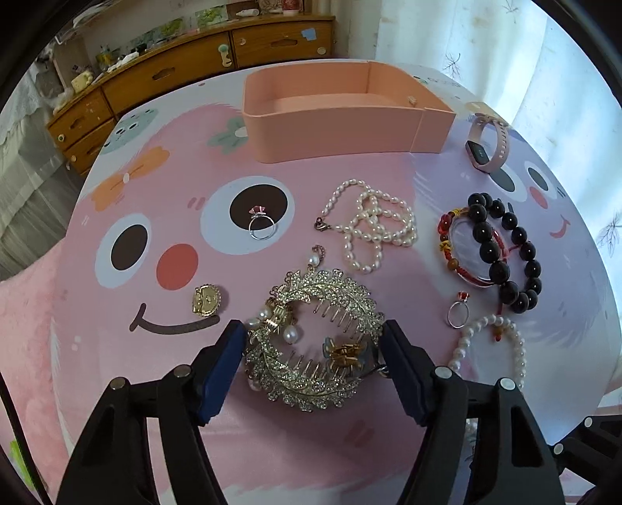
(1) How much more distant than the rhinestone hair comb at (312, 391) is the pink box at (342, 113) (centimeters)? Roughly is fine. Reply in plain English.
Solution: The pink box at (342, 113) is 4 centimeters farther back.
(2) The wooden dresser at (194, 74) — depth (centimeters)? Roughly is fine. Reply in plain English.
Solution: Its depth is about 54 centimeters.
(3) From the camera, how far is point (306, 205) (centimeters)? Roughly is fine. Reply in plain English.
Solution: Estimated at 16 centimeters.
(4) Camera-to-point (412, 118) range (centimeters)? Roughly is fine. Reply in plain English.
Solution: Roughly 15 centimeters from the viewpoint.
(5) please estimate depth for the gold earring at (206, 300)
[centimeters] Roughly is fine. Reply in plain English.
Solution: Its depth is about 13 centimeters.
